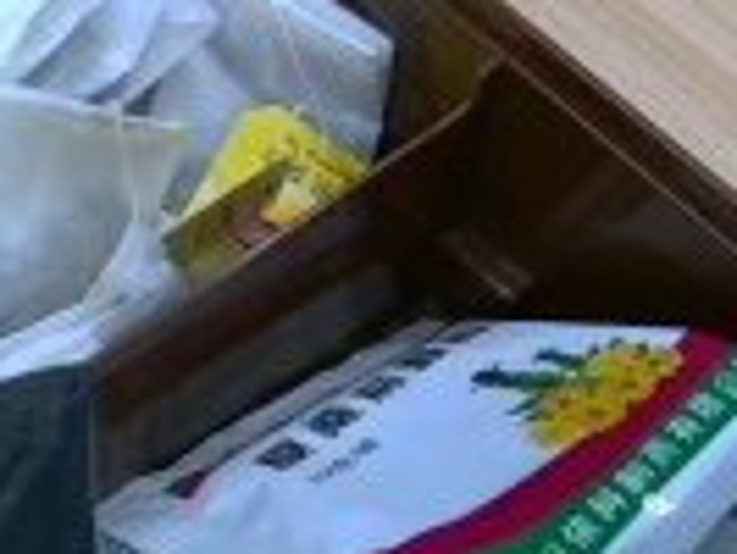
Work out how far point (401, 440) is from the camera's viewpoint.
[A] 24.5 centimetres
[B] 15.9 centimetres
Answer: B
Work out how far point (590, 113) is from the camera's viewpoint.
[A] 24.0 centimetres
[B] 16.3 centimetres
[C] 11.1 centimetres
Answer: B
Work out how far point (296, 523) is from the camera's viewpoint.
[A] 5.7 centimetres
[B] 3.5 centimetres
[C] 15.2 centimetres
[D] 9.3 centimetres
Answer: C
Work out how far point (723, 80) is from the camera's viewpoint.
[A] 48.3 centimetres
[B] 25.2 centimetres
[C] 13.2 centimetres
[D] 92.6 centimetres
Answer: B
Work out how far point (734, 252) is from the camera's viewpoint.
[A] 26.9 centimetres
[B] 15.4 centimetres
Answer: B
Work out how far point (706, 41) is from the camera's viewpoint.
[A] 25.8 centimetres
[B] 41.4 centimetres
Answer: A
How far from the camera would you say point (678, 36) is?
[A] 13.7 centimetres
[B] 48.8 centimetres
[C] 25.9 centimetres
Answer: C
For the log: distance between point (734, 252) and point (401, 440)?
[A] 3.0 centimetres
[B] 4.9 centimetres
Answer: B
